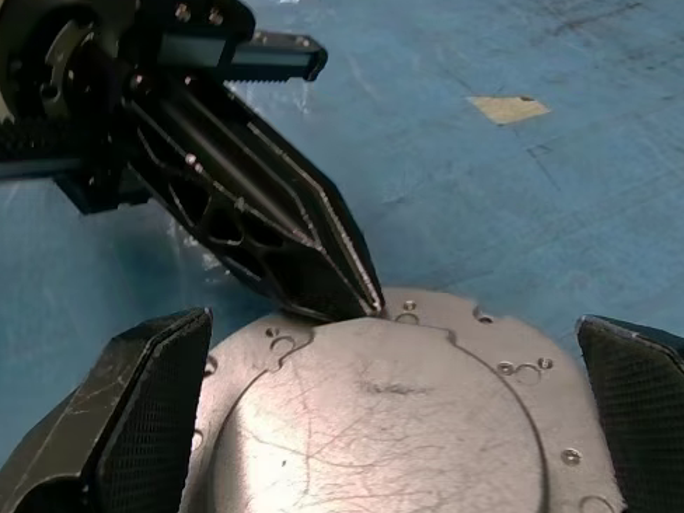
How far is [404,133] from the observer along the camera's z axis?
22.6cm

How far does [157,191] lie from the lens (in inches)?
5.02

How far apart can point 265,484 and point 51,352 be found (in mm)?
117

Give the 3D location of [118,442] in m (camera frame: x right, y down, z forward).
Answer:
(-0.026, 0.021, 0.061)

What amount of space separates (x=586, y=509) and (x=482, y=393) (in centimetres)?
2.3

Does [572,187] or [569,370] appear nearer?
[569,370]

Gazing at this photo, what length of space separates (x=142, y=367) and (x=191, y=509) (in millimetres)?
30

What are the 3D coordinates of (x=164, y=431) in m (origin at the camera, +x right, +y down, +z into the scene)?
(-0.025, 0.024, 0.075)

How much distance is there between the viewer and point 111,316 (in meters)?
0.178

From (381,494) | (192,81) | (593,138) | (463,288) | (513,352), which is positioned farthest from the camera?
(593,138)

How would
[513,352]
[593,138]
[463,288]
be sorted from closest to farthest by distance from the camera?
[513,352]
[463,288]
[593,138]

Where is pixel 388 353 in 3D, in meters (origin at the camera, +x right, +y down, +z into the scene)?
(0.009, 0.018, 0.101)

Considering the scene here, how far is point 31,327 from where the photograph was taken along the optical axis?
18.0cm

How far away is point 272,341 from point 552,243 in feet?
0.335

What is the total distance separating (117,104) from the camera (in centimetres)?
12.3

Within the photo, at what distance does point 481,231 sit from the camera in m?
0.183

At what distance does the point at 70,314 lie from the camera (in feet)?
0.595

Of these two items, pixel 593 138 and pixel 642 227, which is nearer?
pixel 642 227

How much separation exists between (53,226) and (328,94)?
13.0 centimetres

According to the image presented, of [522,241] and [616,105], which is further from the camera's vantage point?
[616,105]

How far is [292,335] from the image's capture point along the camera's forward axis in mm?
120

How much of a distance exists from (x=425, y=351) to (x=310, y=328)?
2.9cm

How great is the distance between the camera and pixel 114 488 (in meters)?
0.060
